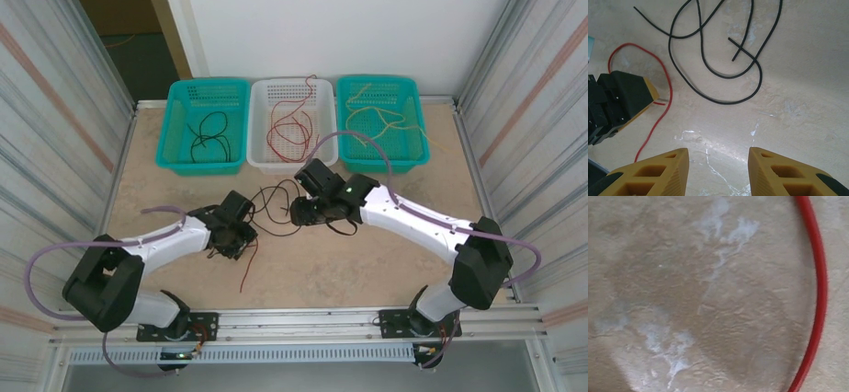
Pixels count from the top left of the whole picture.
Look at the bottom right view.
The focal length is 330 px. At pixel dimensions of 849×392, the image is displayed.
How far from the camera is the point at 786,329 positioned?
3.99 inches

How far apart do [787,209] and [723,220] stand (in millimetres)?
18

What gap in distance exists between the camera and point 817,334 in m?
0.101

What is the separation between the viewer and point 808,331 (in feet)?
0.343

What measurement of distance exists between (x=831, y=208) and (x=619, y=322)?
2.55 inches

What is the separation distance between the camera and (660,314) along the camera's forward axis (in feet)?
0.278

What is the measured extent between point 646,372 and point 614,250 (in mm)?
35

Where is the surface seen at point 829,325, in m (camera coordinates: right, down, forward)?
(0.036, 0.010, 0.107)

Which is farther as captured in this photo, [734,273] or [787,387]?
[787,387]

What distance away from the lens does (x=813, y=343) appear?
103 mm

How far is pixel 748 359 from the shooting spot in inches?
3.93

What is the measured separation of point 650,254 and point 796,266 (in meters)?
0.042

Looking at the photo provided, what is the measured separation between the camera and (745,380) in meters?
0.103

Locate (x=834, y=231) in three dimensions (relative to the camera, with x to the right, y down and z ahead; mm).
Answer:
(33, -17, 95)

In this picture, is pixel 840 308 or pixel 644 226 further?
pixel 840 308

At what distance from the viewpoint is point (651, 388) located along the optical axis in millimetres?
91

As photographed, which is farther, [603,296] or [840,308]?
[840,308]
